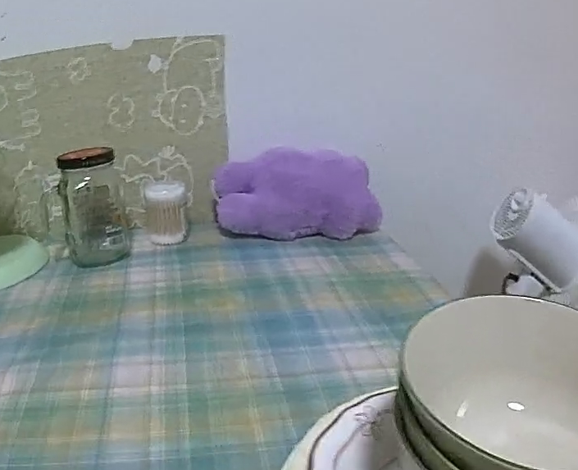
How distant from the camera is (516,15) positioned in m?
0.755

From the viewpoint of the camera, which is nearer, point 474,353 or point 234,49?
point 474,353

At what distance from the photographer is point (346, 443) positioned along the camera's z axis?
258mm

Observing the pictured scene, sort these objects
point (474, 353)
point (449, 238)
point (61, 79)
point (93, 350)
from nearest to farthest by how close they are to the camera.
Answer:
point (474, 353) < point (93, 350) < point (61, 79) < point (449, 238)

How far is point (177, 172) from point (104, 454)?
19.27 inches

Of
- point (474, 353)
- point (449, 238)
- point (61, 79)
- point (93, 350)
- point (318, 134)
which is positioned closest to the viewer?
point (474, 353)

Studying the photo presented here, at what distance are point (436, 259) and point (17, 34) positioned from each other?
0.750 m

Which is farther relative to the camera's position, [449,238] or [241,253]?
[449,238]

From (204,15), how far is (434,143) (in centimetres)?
39.8

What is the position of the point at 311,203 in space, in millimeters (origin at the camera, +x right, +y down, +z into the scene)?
(30, -43, 679)

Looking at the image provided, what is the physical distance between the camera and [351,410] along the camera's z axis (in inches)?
10.95

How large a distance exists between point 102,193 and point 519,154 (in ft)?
2.278

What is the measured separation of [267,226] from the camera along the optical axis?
67.5 centimetres

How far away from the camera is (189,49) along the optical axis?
67.2 cm

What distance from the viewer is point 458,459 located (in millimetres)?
159

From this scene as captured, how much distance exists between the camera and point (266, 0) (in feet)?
2.207

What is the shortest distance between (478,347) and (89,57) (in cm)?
62.0

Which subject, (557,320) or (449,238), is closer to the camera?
(557,320)

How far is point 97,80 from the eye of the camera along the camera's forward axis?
65.4 centimetres

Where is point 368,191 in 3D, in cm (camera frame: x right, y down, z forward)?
(11.4, -6.5, 72.0)

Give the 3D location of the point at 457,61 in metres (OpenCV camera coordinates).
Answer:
(0.277, -0.292, 0.763)

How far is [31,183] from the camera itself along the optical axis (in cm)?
67.1

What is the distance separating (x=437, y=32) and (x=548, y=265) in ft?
1.261
